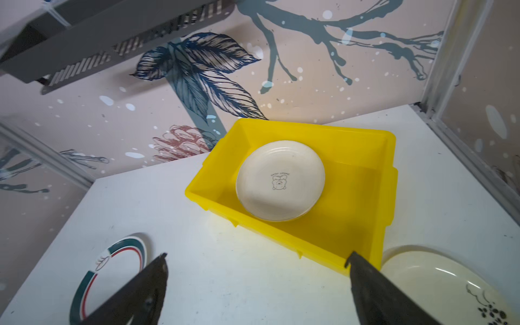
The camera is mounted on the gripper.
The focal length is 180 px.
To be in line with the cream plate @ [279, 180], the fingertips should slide 5.2 cm right.
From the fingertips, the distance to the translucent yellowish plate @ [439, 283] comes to 32.8 cm.
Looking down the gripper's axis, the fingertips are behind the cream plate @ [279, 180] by 29.3 cm.
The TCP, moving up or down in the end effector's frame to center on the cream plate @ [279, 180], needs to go 14.2 cm down.
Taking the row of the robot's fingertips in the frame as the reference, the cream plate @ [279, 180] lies above it.
